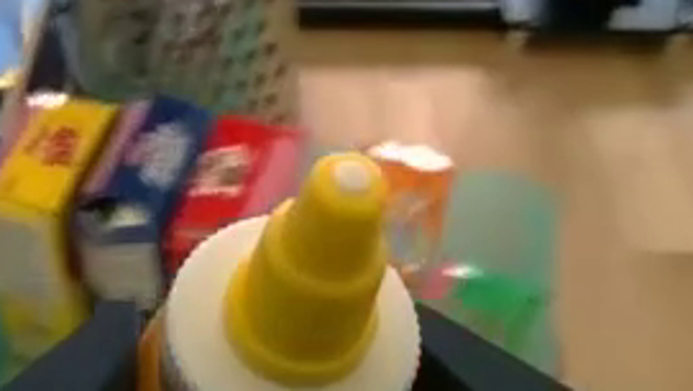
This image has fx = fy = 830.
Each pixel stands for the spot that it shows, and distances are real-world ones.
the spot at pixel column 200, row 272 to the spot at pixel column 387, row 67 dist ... 0.500 meters
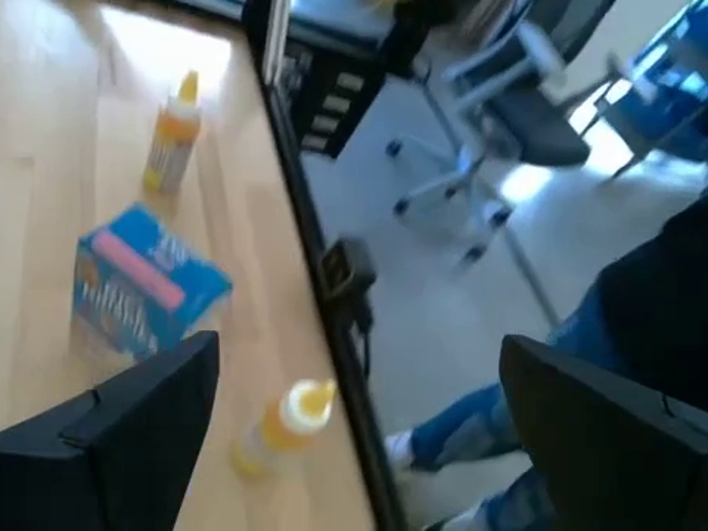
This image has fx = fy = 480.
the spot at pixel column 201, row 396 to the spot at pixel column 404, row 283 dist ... 1.726 meters
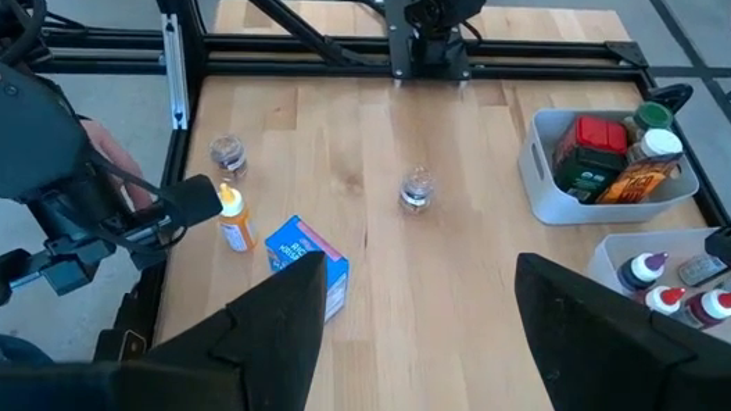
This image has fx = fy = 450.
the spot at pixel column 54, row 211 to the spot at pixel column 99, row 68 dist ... 0.477 meters
